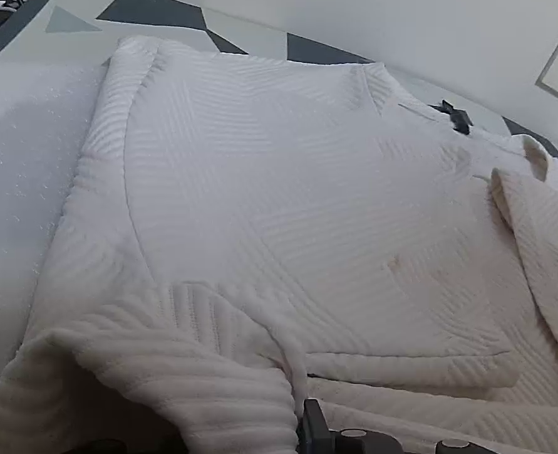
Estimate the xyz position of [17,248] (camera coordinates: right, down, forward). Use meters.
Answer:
(-0.130, 0.007, 0.210)

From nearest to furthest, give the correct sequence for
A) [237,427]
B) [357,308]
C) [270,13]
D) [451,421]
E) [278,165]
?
[237,427], [451,421], [357,308], [278,165], [270,13]

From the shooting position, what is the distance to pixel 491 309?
243 mm

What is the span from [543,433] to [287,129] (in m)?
0.230

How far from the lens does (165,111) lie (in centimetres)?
27.0

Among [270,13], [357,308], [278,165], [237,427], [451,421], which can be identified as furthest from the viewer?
[270,13]

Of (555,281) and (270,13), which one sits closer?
(555,281)

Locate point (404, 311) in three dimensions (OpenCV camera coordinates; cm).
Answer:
(6.0, 4.0, 21.8)

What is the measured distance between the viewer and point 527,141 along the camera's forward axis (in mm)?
437

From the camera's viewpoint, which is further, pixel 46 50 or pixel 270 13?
pixel 270 13

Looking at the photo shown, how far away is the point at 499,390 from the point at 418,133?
209 mm

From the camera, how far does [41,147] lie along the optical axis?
0.263 meters

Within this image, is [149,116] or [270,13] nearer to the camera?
[149,116]

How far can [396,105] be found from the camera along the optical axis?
357mm

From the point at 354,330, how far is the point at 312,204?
8.2cm

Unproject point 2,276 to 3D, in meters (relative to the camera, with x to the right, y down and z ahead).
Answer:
(-0.132, 0.019, 0.196)

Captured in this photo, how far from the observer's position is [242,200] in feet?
0.794

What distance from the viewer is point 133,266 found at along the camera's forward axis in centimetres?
18.4

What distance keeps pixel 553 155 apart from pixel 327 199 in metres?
0.376

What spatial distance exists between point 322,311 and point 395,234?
7.8cm

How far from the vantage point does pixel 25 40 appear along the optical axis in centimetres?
35.0

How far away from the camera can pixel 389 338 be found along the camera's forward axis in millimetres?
202

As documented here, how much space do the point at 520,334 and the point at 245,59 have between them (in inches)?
11.05
